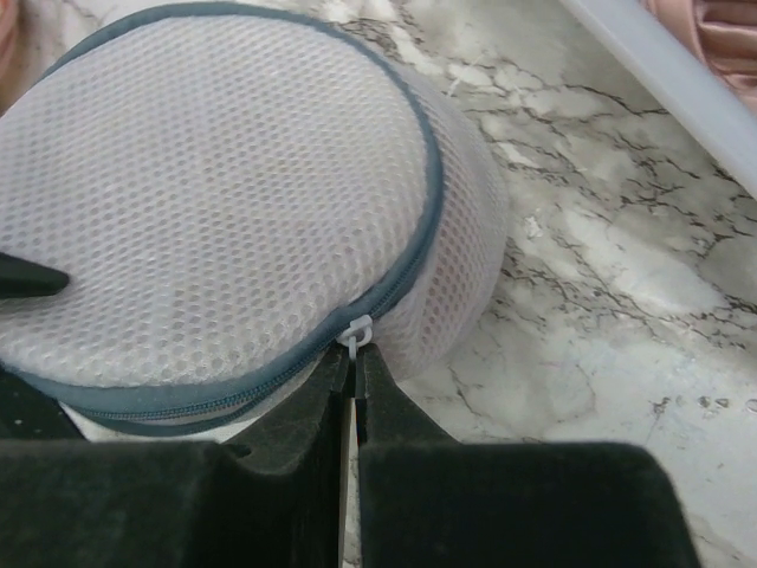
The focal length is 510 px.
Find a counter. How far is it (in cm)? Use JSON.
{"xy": [629, 308], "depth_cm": 23.3}
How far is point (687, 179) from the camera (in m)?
0.228
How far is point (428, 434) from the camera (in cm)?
8.2
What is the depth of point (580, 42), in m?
0.244
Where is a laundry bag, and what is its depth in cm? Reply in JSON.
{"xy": [192, 201], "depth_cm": 15.4}
